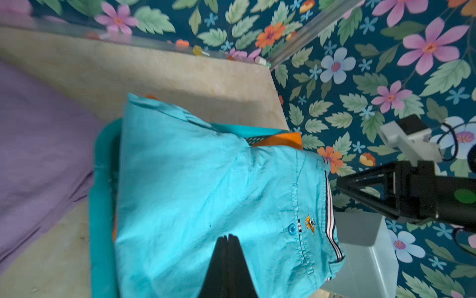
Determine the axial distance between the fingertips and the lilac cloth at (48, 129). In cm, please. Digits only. 12.6
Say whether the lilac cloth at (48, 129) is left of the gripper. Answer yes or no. Yes.
